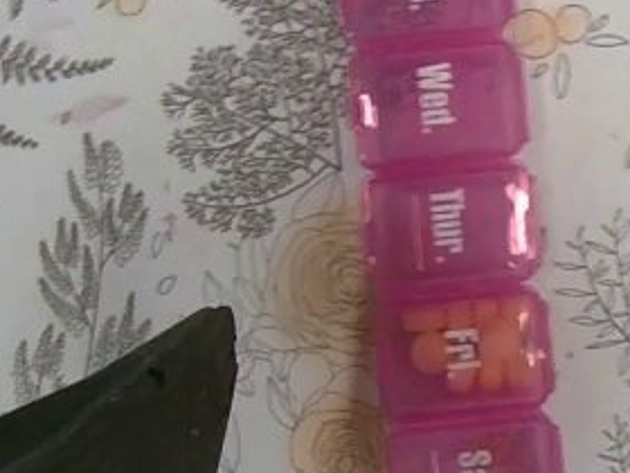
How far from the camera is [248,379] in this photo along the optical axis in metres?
0.227

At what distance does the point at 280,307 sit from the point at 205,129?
4.8 cm

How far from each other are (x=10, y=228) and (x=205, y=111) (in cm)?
5.7

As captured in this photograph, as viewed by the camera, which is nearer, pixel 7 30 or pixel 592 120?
pixel 592 120

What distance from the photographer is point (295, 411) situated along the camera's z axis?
0.738 ft

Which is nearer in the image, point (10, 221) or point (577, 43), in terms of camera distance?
point (577, 43)

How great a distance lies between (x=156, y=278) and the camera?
0.230 meters

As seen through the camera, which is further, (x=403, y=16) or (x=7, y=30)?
(x=7, y=30)

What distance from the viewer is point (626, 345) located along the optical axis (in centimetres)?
21.3

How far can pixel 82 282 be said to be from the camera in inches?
9.15

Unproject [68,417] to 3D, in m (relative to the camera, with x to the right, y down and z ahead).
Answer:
(-0.026, 0.020, 0.101)

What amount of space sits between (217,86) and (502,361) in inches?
3.86

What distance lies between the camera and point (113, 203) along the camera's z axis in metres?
0.231

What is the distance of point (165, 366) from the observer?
0.119 meters

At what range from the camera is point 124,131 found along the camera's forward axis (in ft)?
0.756

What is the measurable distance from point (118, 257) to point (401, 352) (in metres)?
0.078

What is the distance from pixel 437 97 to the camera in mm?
196

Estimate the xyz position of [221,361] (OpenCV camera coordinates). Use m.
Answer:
(-0.015, 0.020, 0.147)

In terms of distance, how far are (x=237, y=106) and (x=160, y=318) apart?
56mm

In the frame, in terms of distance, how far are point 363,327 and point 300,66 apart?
0.067 metres

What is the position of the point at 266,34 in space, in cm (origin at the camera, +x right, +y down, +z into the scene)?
(-1.2, -5.0, 22.5)
